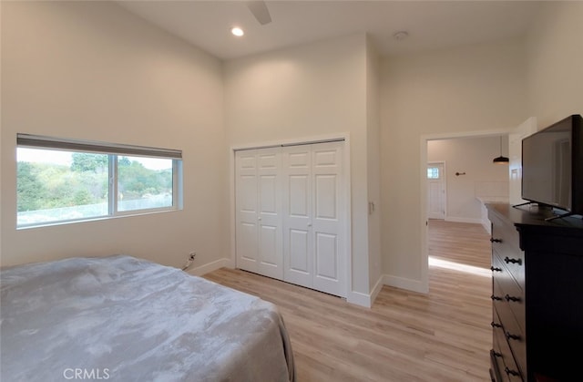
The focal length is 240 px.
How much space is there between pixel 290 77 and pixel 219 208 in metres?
2.24

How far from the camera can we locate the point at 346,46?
2.86 metres

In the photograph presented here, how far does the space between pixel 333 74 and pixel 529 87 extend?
214cm

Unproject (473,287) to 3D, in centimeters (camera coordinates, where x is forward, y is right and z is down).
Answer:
(312, 240, 127)

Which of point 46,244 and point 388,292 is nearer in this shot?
point 46,244

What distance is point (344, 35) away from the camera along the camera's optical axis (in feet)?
9.43

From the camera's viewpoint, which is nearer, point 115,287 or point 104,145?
point 115,287

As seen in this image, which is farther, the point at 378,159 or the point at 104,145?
the point at 378,159

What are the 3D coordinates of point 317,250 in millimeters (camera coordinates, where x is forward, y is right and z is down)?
(3105, 341, 778)

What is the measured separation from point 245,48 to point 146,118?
1.68 m

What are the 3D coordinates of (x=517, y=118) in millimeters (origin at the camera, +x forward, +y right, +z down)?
(2703, 2589, -833)

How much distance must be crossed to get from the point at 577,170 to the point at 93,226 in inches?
140

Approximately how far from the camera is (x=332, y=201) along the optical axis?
9.80ft

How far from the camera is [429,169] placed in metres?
8.71

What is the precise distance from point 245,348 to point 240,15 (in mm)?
3140

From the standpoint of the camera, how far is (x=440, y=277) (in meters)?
3.47

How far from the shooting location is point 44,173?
2.20m

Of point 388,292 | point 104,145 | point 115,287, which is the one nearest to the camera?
point 115,287

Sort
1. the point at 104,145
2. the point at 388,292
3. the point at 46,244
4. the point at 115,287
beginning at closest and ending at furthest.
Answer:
1. the point at 115,287
2. the point at 46,244
3. the point at 104,145
4. the point at 388,292

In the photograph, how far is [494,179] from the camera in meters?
7.42

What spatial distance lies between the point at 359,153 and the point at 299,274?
5.90 feet

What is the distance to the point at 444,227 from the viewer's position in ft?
23.2

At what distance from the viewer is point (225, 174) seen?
12.6 ft
